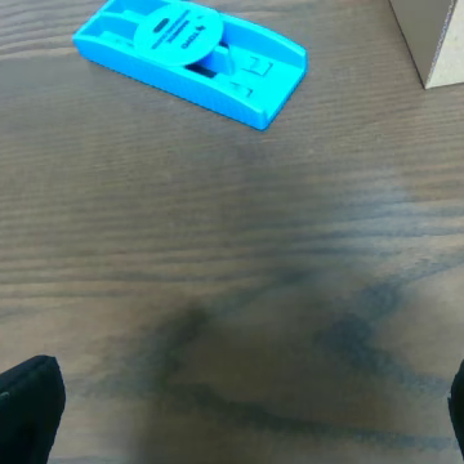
Q: How much approach distance remains between the fingertips and the blue case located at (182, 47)?
(1) 75 millimeters (2) 48 millimeters (3) 119 millimeters (4) 187 millimeters
A: 4
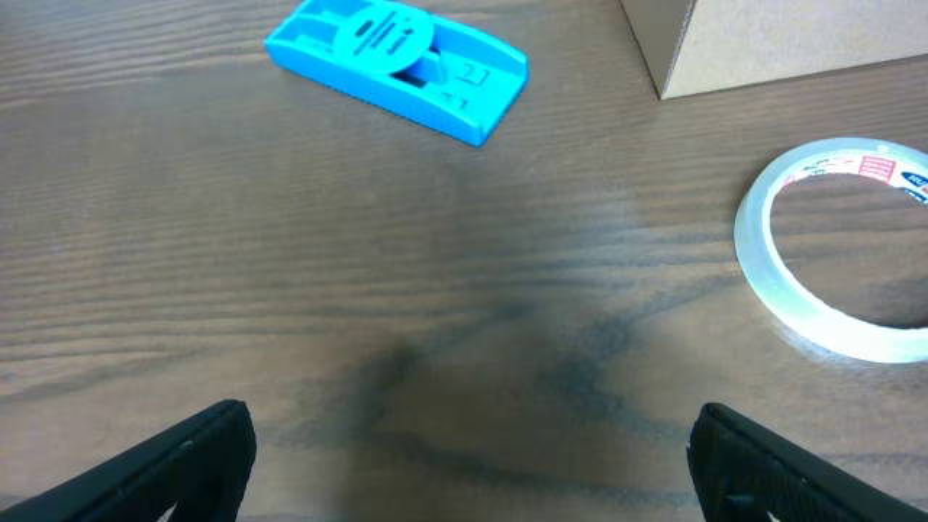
Q: How much approach distance remains between the fingertips and the blue case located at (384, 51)?
(1) 493 millimeters (2) 188 millimeters (3) 304 millimeters (4) 116 millimeters
A: 2
